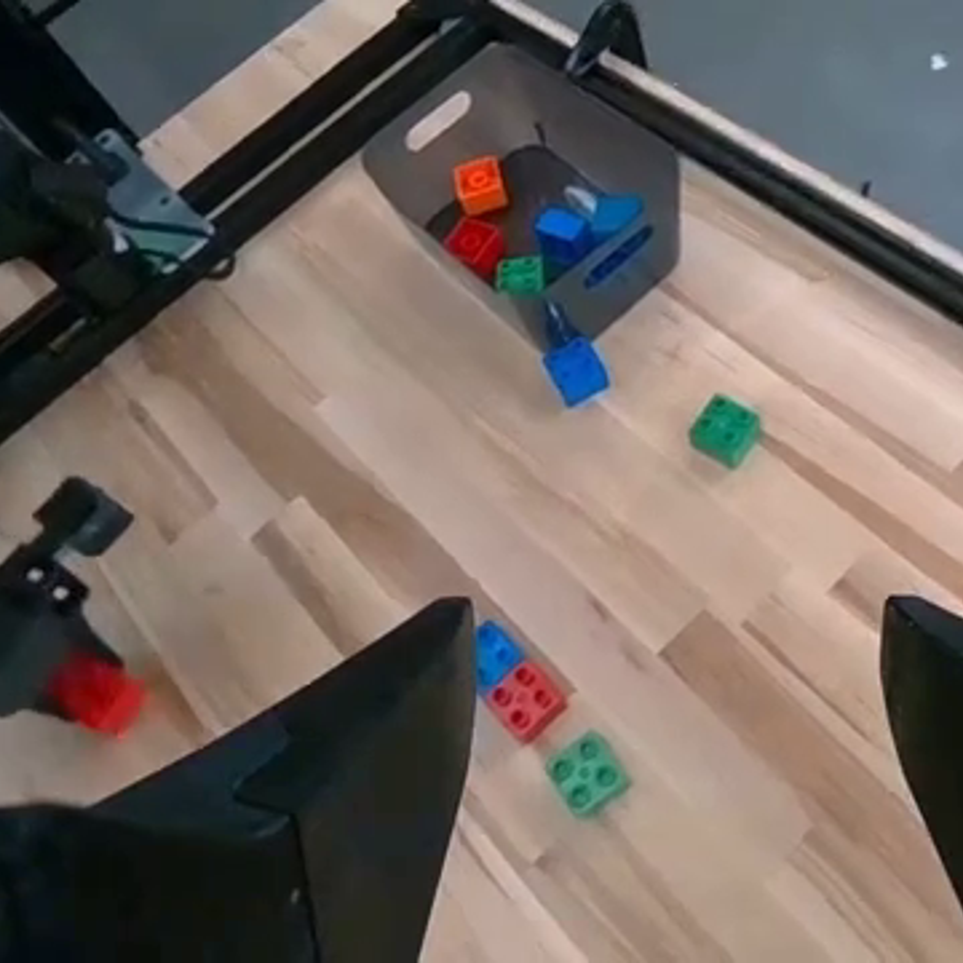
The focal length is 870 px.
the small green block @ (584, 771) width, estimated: 3.3 cm.
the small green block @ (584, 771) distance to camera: 44.7 cm.
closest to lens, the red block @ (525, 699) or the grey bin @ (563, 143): The red block.
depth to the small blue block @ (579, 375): 54.7 cm.
